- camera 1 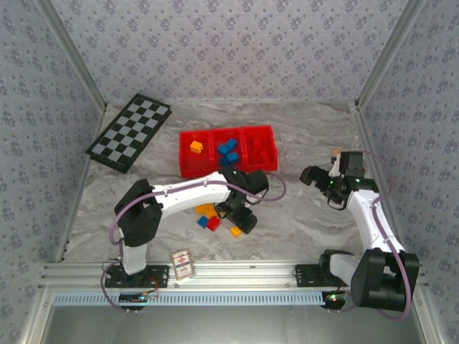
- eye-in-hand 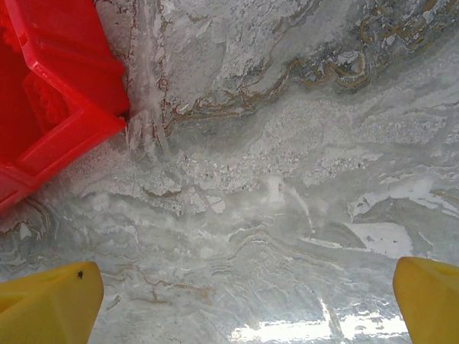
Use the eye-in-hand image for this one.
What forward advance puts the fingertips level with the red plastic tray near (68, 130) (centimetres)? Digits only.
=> 14.0
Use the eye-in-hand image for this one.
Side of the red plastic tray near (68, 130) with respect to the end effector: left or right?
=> left
